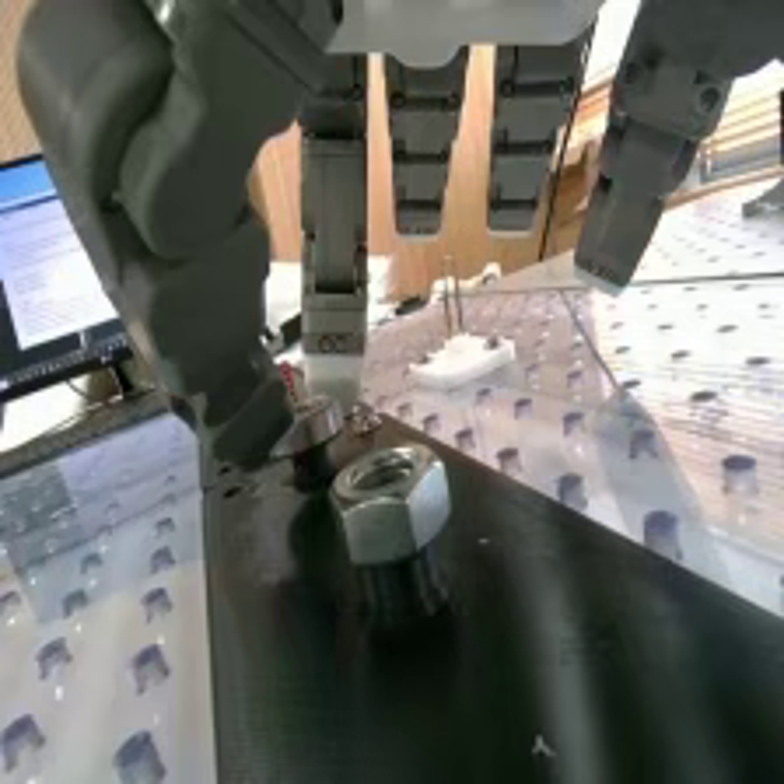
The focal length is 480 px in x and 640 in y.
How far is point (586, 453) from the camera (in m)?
0.124
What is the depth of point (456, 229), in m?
2.980
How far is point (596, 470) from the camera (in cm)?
11.5
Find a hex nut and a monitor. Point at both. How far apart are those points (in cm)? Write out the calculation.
Hex nut: at (390, 505), depth ≈ 7.4 cm
Monitor: at (57, 323), depth ≈ 89.9 cm
Offset in the image plane ≈ 64.9 cm
Depth offset = 89.9 − 7.4 = 82.5 cm
Distance = √(offset in the image plane² + depth offset²) = √(64.9² + 82.5²) = 105.0 cm
